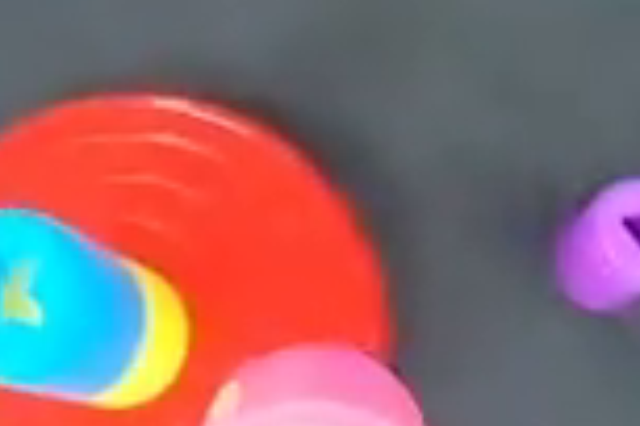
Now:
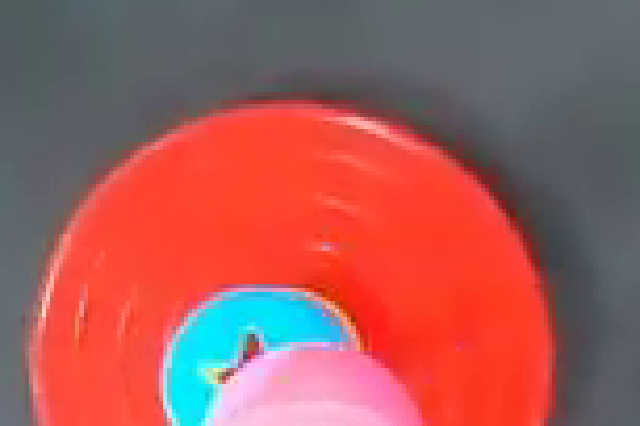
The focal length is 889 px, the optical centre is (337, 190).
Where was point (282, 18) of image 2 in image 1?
[35, 49]
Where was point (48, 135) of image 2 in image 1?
out of view
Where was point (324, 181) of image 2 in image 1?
[101, 160]
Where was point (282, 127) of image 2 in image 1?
[52, 130]
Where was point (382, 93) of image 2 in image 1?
[138, 75]
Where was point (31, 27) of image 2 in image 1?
out of view
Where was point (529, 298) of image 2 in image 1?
[318, 189]
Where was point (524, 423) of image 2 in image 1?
[361, 302]
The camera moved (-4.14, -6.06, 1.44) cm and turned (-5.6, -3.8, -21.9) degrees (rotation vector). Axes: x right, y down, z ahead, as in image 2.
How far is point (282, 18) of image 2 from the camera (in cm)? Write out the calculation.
Match in image 1: (35, 49)
Lens distortion: too large to triangulate
Depth ≈ 31.1 cm
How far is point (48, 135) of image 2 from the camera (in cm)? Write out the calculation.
Match in image 1: out of view, so can't triangulate
Depth ≈ 30.6 cm
